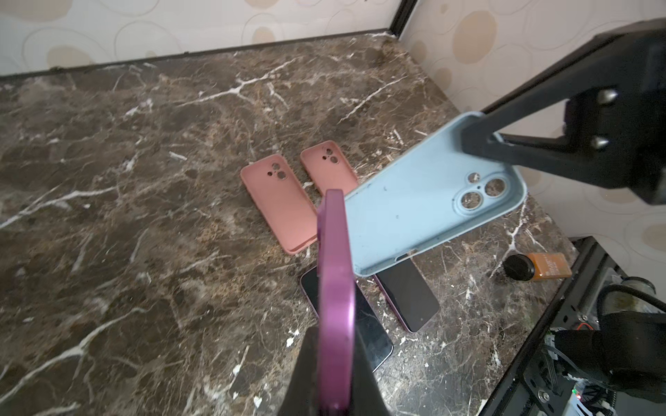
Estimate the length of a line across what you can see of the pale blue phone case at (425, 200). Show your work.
True size ~ 7.6 cm
Opposite edges: (403, 155), (446, 240)
Size in pixels = sqrt((446 - 403)**2 + (240 - 155)**2) = 95 px
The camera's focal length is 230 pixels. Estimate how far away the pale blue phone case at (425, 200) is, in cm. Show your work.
Distance = focal length * true size / size in pixels = 230 * 7.6 / 95 = 18.4 cm
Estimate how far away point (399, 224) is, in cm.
19.7
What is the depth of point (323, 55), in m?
0.543
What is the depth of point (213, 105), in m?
0.403
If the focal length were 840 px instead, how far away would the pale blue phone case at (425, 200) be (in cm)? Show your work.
Distance = focal length * true size / size in pixels = 840 * 7.6 / 95 = 67.2 cm
